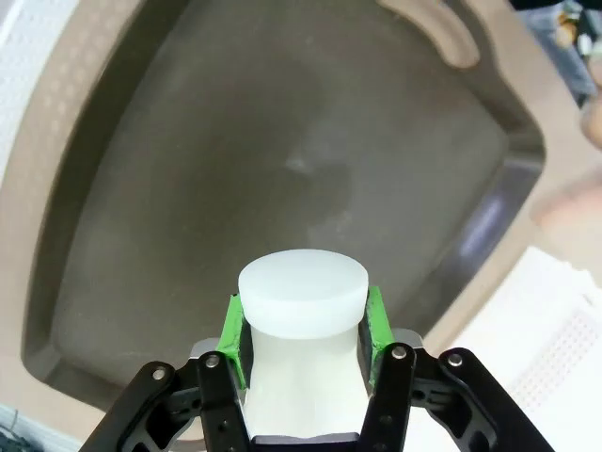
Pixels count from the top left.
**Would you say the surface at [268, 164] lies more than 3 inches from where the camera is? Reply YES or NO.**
YES

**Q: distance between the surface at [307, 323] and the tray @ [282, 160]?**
4.6 inches

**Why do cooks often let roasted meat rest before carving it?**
Resting helps the meat hold on to its juices, so less runs out when it's cut.

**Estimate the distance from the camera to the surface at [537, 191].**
8.5 inches

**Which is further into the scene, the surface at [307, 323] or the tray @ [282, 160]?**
The tray @ [282, 160]

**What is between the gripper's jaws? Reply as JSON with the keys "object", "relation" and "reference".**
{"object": "white container with a rounded lid", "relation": "between", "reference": "gripper jaws"}

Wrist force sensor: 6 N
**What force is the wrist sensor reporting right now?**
6 N

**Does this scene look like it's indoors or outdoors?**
It looks like it's indoors.

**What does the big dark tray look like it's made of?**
It looks like it's made of dark metal, perhaps with a non-stick coating.

